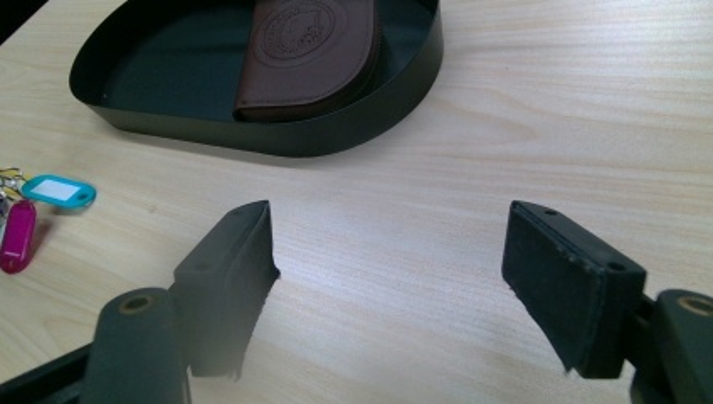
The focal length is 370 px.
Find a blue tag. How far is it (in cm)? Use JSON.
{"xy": [52, 189], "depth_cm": 23.9}
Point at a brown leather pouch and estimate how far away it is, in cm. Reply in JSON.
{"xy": [310, 63], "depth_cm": 20.6}
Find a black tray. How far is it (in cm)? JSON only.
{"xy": [155, 78], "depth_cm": 30.0}
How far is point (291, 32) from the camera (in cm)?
22.1
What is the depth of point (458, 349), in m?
0.142
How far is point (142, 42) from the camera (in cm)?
33.5
